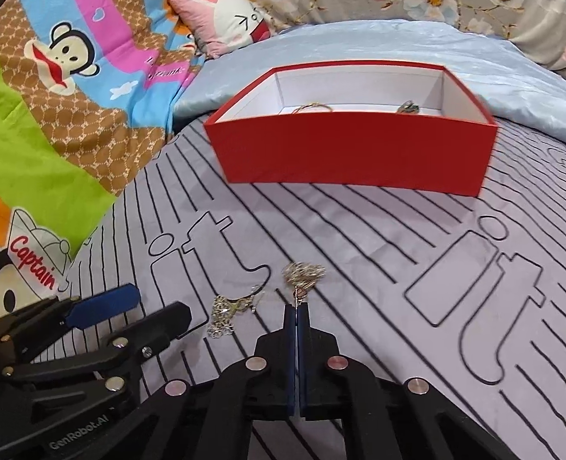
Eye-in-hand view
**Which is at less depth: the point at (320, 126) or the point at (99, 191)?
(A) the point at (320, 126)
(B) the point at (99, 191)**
(A)

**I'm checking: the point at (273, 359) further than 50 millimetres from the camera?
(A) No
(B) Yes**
(B)

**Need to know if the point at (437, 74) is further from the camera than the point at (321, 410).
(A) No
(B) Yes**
(B)

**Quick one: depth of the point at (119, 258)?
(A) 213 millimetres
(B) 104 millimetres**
(A)

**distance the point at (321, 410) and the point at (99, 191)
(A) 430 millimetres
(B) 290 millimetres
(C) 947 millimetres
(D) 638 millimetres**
(A)

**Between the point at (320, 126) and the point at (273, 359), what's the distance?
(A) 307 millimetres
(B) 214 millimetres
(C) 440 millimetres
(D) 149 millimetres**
(D)

